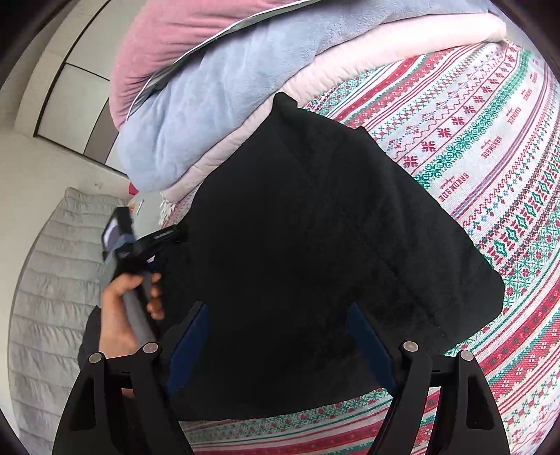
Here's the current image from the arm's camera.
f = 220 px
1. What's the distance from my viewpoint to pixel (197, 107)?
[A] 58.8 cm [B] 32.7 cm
B
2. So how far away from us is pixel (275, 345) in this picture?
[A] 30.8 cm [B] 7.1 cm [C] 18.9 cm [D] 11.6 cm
C
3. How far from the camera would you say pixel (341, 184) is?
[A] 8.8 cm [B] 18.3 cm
B
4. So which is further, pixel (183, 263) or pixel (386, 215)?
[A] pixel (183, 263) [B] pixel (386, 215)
A
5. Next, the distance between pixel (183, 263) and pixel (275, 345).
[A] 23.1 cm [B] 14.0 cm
A
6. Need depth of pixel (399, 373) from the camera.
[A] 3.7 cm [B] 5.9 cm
B
